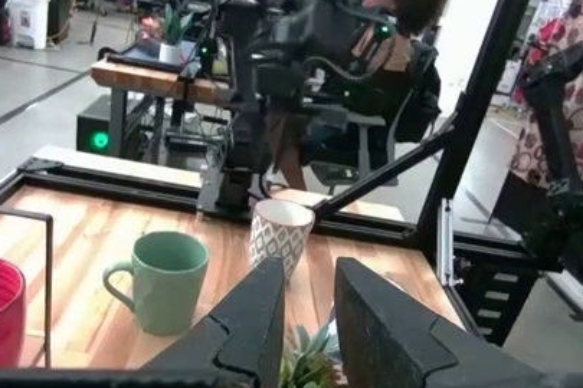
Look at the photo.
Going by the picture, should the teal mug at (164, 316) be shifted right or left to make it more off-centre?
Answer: left
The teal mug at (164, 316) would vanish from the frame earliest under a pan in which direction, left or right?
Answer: right
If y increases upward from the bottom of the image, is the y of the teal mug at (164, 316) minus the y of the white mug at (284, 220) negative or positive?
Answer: negative
